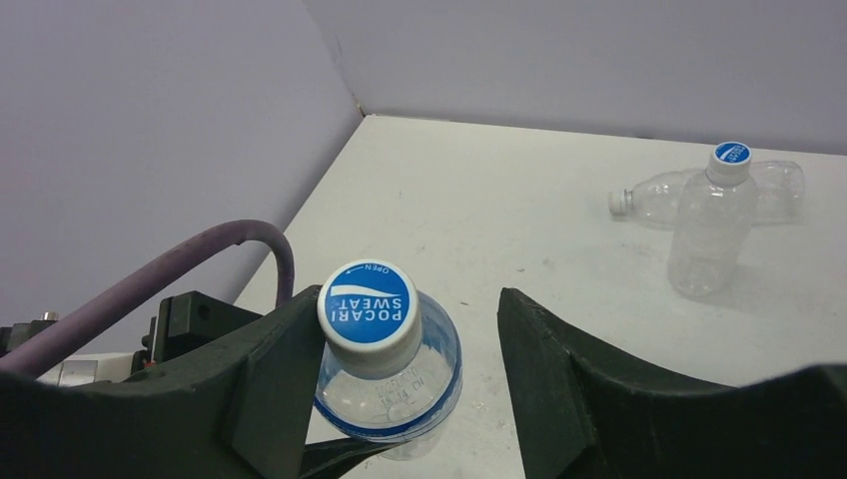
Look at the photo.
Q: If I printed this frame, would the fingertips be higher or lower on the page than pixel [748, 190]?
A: lower
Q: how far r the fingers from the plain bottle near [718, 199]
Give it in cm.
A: 37.7 centimetres
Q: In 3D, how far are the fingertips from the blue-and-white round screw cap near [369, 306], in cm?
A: 3.1 centimetres
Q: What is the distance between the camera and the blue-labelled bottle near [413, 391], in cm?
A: 15.9 centimetres
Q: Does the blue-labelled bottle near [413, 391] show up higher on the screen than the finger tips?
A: no
